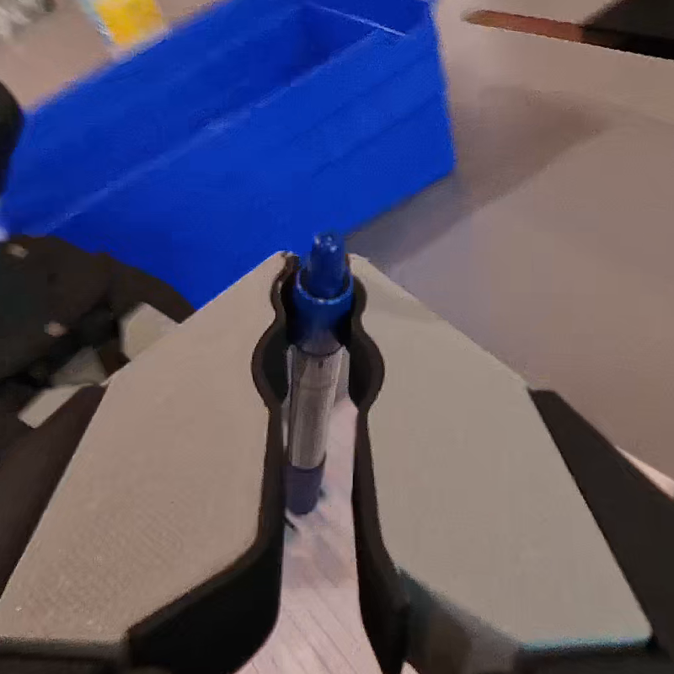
Distance, the surface at (613, 2) to the surface at (484, 220)?
a. 0.251 metres
b. 0.415 metres

a

Distance, the surface at (382, 78) to the surface at (315, 612)?
a. 0.118 metres
b. 0.258 metres
c. 0.025 metres
d. 0.054 metres

b

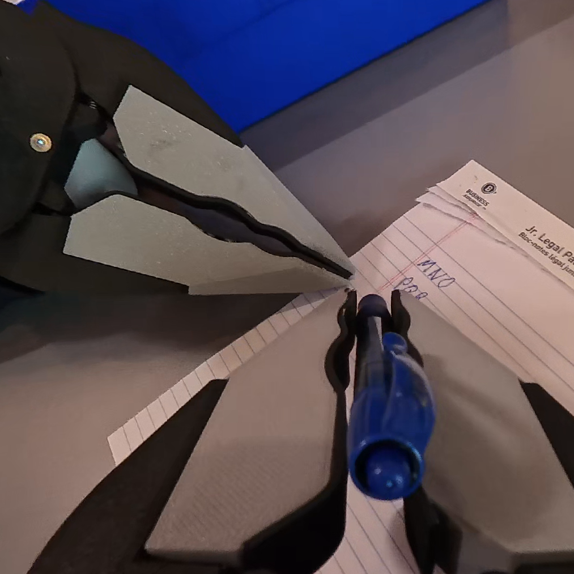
Distance, the surface at (297, 328) to the surface at (46, 412)?
a. 0.107 metres
b. 0.183 metres

b

Distance, the surface at (387, 470) to the surface at (318, 397)?
a. 0.011 metres
b. 0.007 metres
c. 0.030 metres
d. 0.018 metres

c

